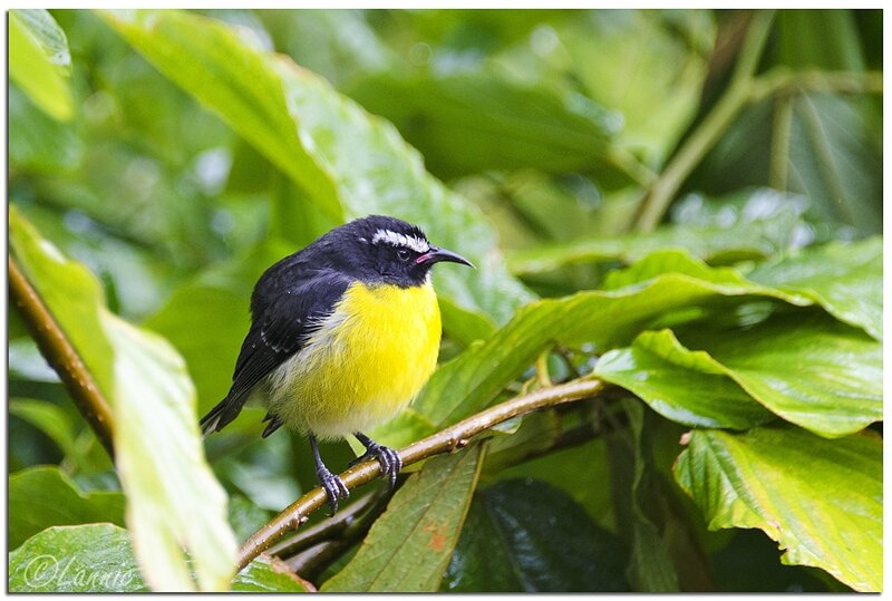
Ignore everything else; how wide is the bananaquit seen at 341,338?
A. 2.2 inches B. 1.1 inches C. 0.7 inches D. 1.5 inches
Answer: A
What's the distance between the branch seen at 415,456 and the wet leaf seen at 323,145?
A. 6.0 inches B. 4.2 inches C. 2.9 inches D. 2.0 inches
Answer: A
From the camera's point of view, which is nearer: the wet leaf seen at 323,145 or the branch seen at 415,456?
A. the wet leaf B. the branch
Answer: B
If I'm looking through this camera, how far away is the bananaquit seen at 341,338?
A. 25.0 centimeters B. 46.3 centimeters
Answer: B
